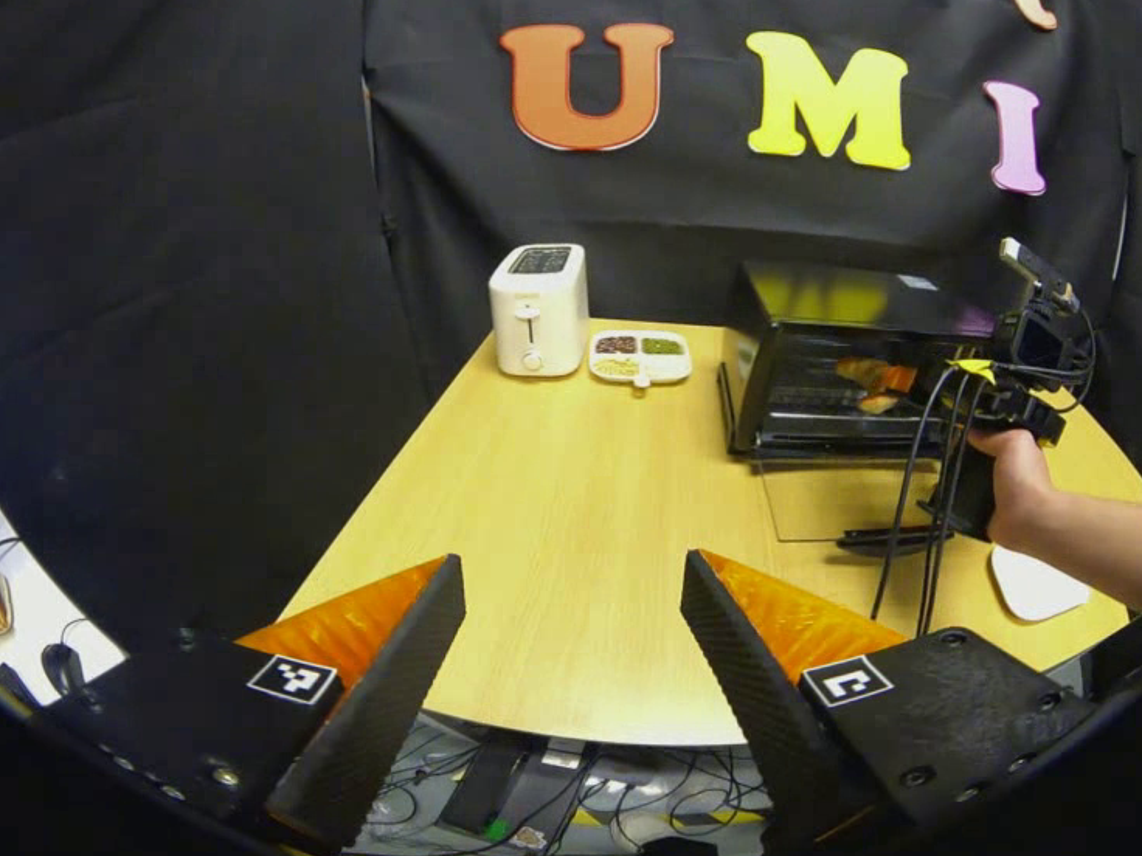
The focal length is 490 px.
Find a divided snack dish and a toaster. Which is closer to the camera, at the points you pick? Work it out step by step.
Divided snack dish: pixel (640, 355), depth ≈ 72.1 cm
Toaster: pixel (539, 309), depth ≈ 61.9 cm
Comparison: 61.9 < 72.1
Closer: toaster
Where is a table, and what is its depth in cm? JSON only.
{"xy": [557, 560], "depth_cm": 40.4}
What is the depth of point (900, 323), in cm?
42.8
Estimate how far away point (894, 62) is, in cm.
63.4
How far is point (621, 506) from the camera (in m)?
0.465
